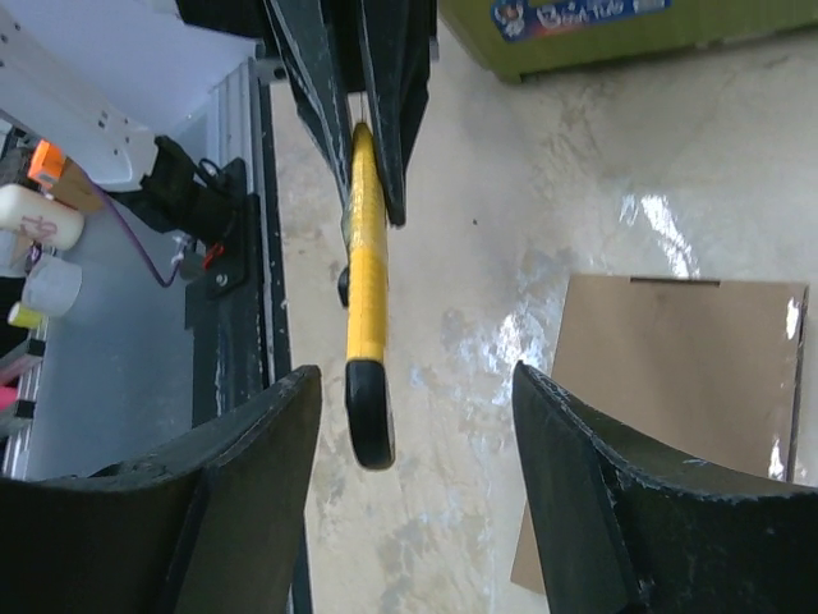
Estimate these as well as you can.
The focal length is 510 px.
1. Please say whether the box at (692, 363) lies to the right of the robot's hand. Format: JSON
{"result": true}
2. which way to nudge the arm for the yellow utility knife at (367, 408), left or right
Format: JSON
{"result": "left"}
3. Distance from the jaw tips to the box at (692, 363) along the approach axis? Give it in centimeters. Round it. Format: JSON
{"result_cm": 8}
